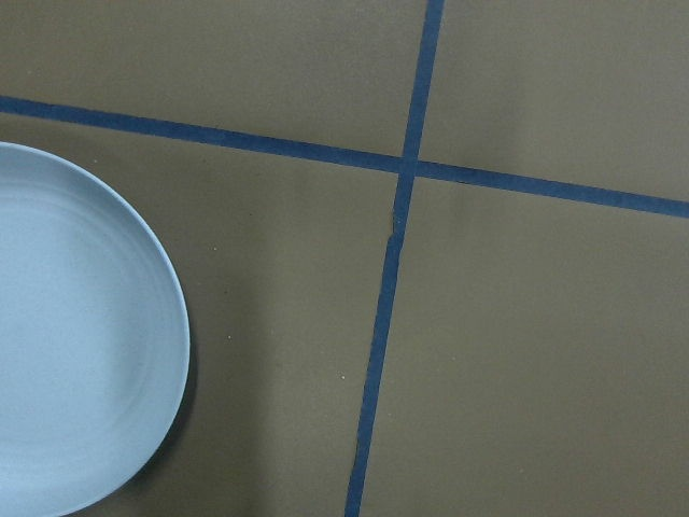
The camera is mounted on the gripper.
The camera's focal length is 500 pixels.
1. Estimate depth: point (313, 126). Answer in metres. Format: JSON
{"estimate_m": 0.311}
2. What's the depth of point (503, 312) in this frame (metres)? Format: JSON
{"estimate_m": 0.326}
3. Point (666, 184) — depth (metres)? Format: JSON
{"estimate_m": 0.321}
